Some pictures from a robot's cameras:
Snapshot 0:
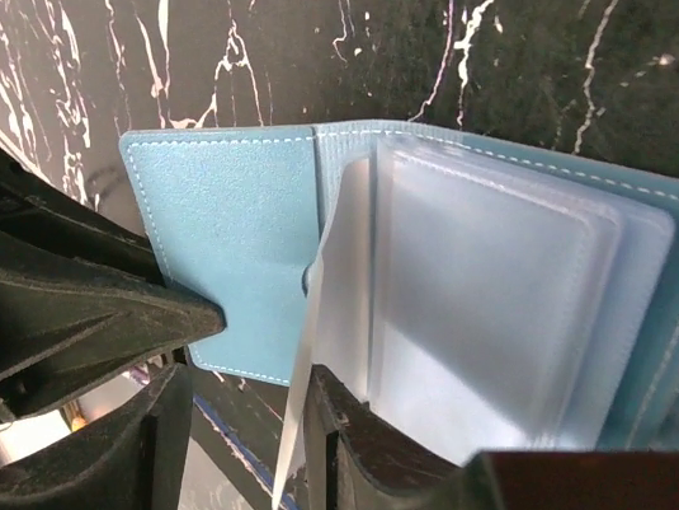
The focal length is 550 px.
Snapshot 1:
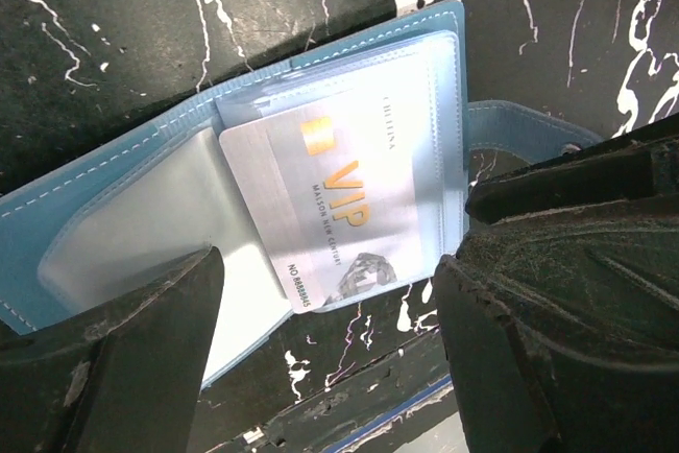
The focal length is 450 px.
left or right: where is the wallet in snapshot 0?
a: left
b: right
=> b: right
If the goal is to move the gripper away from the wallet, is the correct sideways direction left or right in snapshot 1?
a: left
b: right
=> b: right
